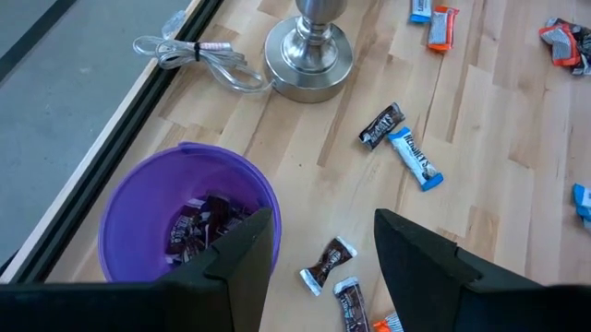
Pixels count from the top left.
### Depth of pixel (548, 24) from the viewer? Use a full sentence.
The z-distance from the camera to pixel (548, 24) is 0.533 meters.

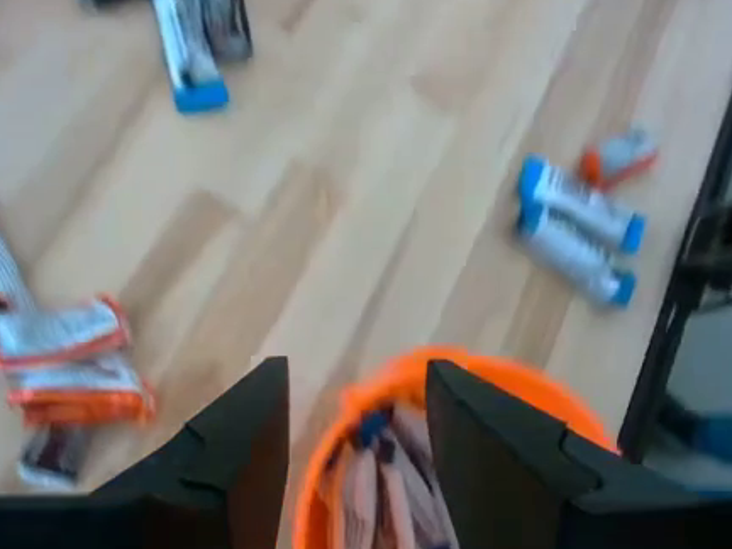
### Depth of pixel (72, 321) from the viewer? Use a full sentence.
The z-distance from the camera to pixel (72, 321) is 0.280 meters.

